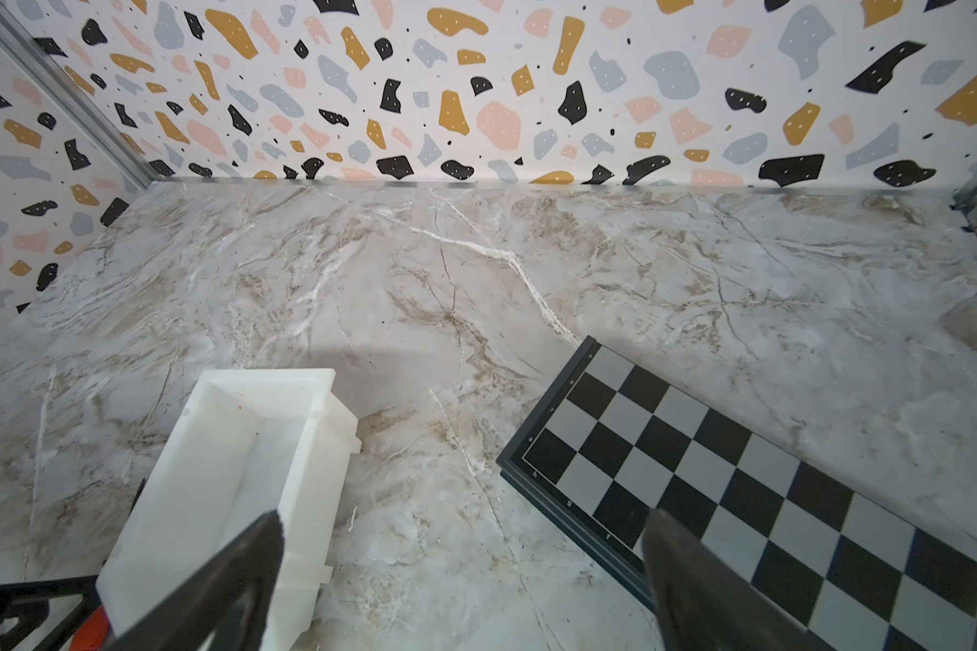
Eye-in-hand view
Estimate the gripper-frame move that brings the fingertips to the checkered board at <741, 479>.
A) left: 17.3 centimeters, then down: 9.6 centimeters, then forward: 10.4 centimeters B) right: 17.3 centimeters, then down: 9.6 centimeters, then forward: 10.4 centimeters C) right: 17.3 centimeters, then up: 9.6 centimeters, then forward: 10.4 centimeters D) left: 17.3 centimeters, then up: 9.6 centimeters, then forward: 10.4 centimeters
B) right: 17.3 centimeters, then down: 9.6 centimeters, then forward: 10.4 centimeters
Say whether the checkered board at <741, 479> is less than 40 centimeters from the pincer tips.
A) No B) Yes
B) Yes
